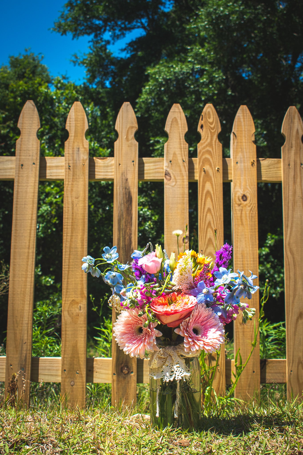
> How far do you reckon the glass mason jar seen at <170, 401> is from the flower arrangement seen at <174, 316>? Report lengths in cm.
17.4 cm
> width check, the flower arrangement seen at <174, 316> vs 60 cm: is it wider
no
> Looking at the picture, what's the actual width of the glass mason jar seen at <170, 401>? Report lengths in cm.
11.0 cm
